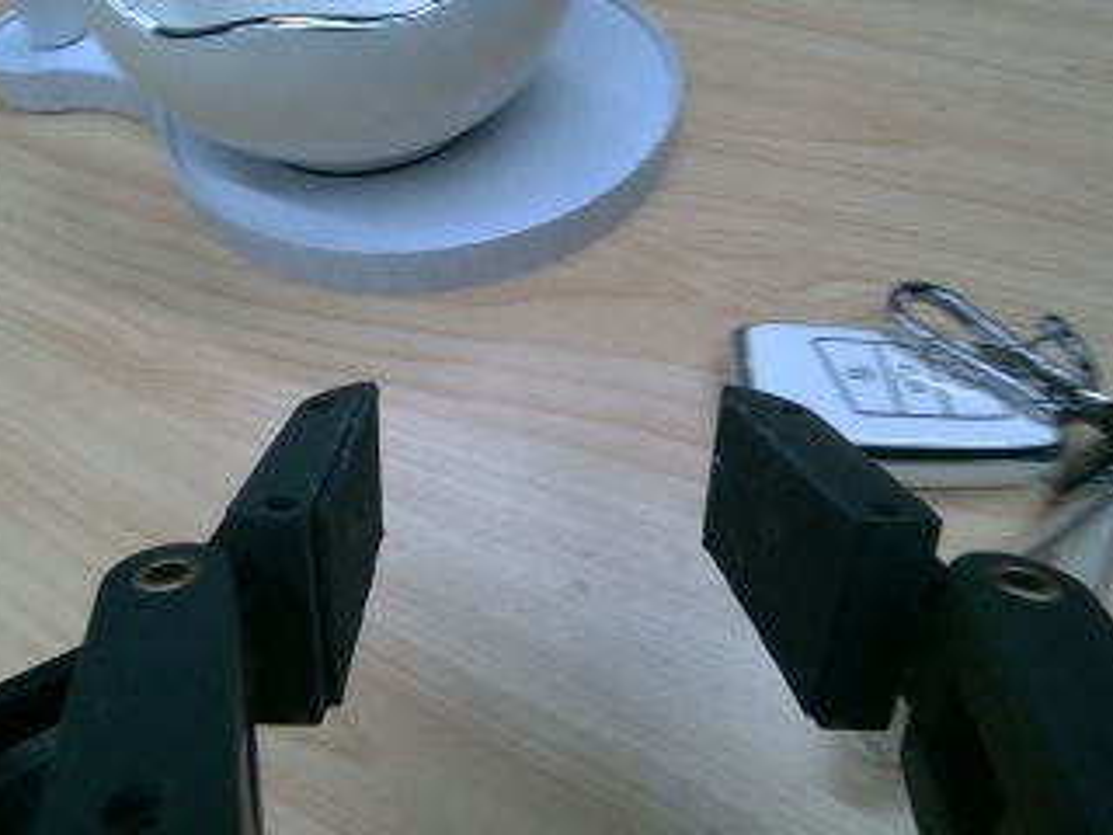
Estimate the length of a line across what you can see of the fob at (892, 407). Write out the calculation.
Real size ≈ 6.7 cm
Endpoints: (748, 327), (1028, 482)
Size in pixels = √((1028 − 748)² + (482 − 327)²) = 320 px
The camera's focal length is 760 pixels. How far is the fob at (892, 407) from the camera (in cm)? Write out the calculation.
Depth = focal length × real size / size in pixels = 760 × 6.7 / 320 = 15.9 cm
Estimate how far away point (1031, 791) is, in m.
0.05
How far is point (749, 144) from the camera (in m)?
0.24
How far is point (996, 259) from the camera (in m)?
0.21
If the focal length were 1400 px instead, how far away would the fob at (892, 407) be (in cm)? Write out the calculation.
Depth = focal length × real size / size in pixels = 1400 × 6.7 / 320 = 29.3 cm
